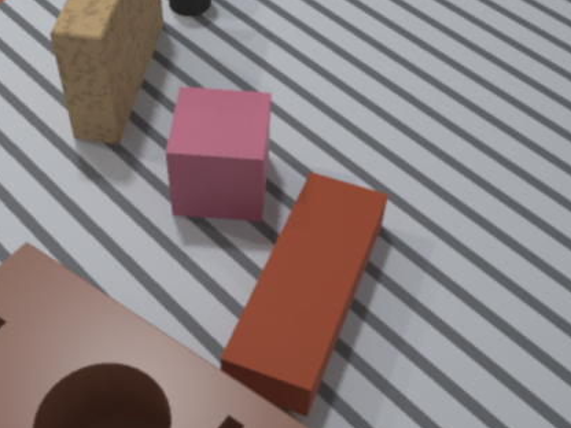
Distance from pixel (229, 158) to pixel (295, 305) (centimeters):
5.9 centimetres
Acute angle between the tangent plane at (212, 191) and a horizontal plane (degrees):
90°
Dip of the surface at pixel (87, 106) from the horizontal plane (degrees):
90°
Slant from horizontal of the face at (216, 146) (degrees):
0°
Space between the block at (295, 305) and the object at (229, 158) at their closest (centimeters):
1.3 centimetres
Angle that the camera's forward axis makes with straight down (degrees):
40°
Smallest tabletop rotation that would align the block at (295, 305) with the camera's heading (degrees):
18°
